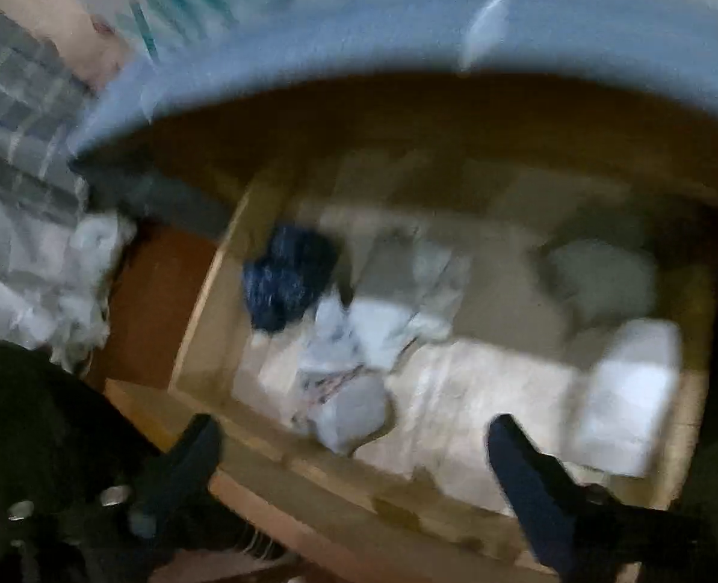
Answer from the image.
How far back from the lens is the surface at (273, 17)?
8.4 cm
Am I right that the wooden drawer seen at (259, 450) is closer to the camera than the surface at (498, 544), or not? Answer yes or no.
no
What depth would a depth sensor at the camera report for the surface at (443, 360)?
25.7 cm
